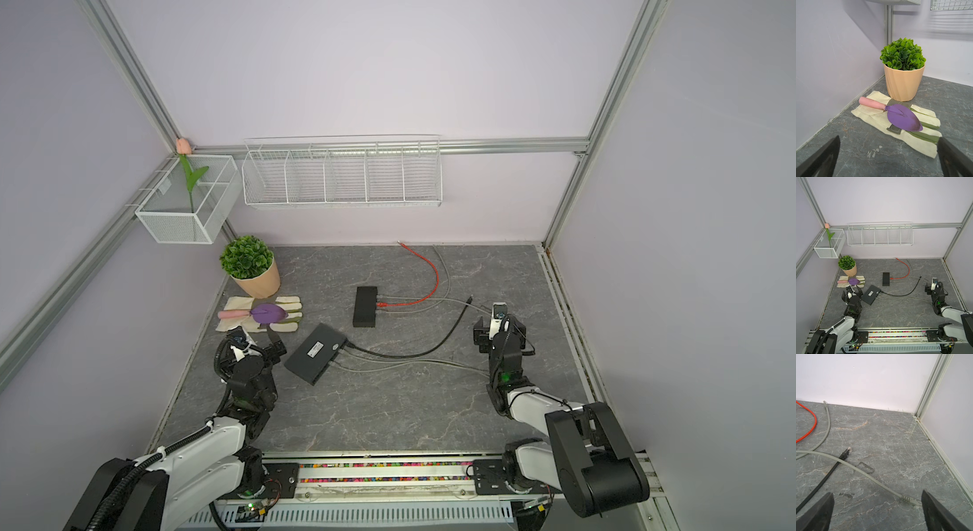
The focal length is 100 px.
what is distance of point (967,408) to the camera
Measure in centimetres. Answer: 33.9 cm
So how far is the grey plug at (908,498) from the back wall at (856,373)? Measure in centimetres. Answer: 43.4 cm
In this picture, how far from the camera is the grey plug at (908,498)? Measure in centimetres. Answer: 21.0 cm
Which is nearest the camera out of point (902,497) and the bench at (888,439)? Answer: point (902,497)
